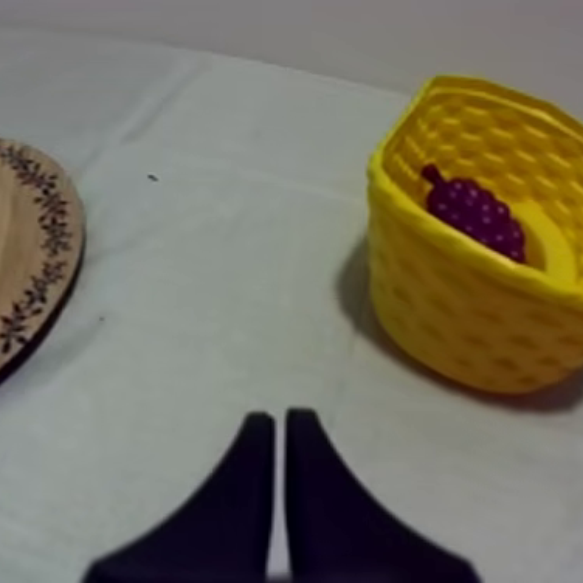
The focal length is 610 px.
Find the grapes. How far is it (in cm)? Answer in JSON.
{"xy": [478, 213], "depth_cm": 39.2}
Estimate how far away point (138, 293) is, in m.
0.361
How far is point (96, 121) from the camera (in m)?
0.492
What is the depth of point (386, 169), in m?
0.332
